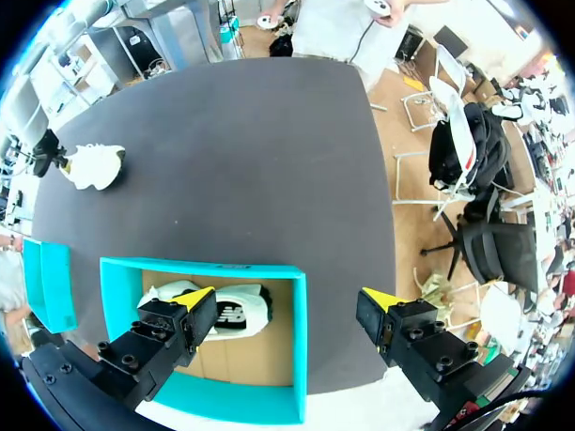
Find the distance between the spot at pixel [410, 285] and the camera. Give it in cm. Answer: 112.1 cm
Find the distance between the spot at pixel [204, 245] and the camera. Give it in cm. Answer: 39.2 cm
Find the distance between the spot at pixel [241, 71] and the camera. Give it in cm. Answer: 49.1 cm
Find the distance between the spot at pixel [306, 284] and the camera. Give it in cm. Answer: 38.6 cm
Find the distance between the spot at pixel [191, 205] and the camera. Give it in cm. Answer: 40.7 cm
Find the distance between the spot at pixel [290, 102] and the camera. Give it in cm. Answer: 46.9 cm
camera to the spot at pixel [250, 94] distance pls
Give it in cm. Answer: 47.2 cm
